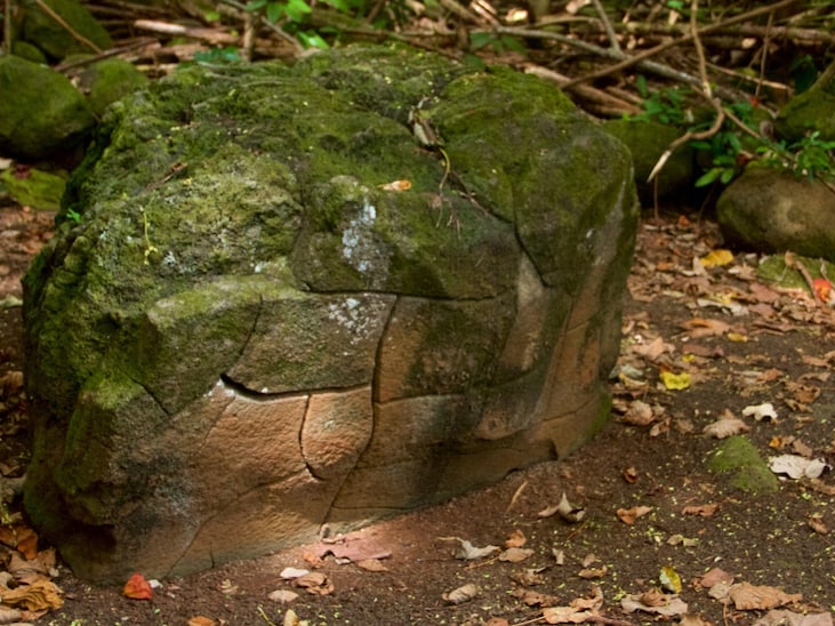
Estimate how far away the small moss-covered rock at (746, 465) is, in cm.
385.9
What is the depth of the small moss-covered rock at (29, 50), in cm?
702.3
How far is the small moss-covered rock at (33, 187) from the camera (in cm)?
605.9
